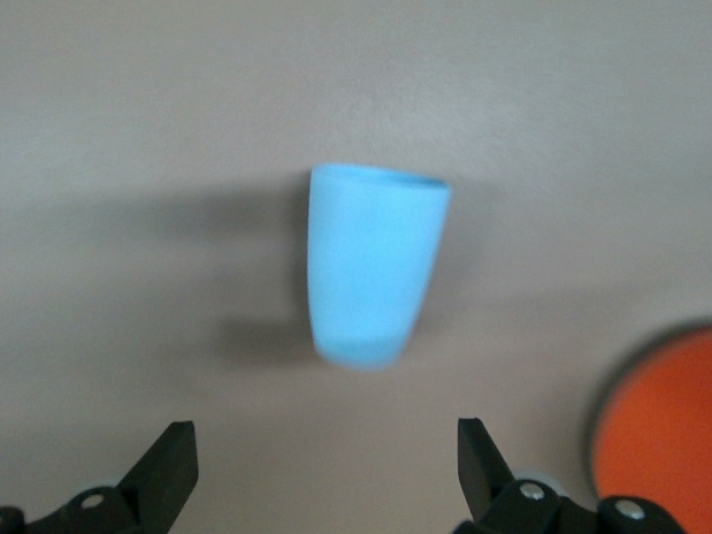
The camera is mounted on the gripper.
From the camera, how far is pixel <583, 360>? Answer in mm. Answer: 298
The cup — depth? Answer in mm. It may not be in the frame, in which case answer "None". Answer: 238
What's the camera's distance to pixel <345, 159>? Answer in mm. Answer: 271
